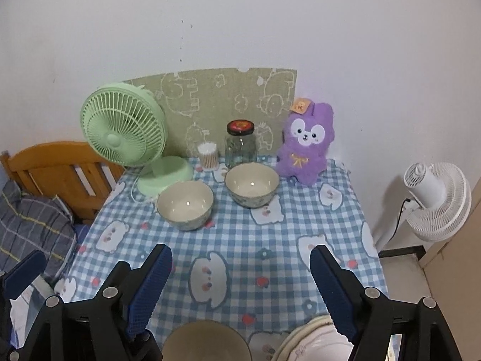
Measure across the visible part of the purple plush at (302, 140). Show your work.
Real size ≈ 12.1 cm
Edge pixels: (283, 135), (328, 147)
Size in the image = √((328 − 283)² + (147 − 135)²) = 47 px
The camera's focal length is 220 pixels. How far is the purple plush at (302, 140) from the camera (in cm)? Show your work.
Depth = focal length × real size / size in the image = 220 × 12.1 / 47 = 56.6 cm
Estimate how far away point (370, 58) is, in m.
0.435
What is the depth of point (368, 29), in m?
0.379
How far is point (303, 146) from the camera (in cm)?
52.7
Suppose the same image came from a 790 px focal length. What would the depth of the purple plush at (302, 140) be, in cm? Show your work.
Depth = focal length × real size / size in the image = 790 × 12.1 / 47 = 203.4 cm
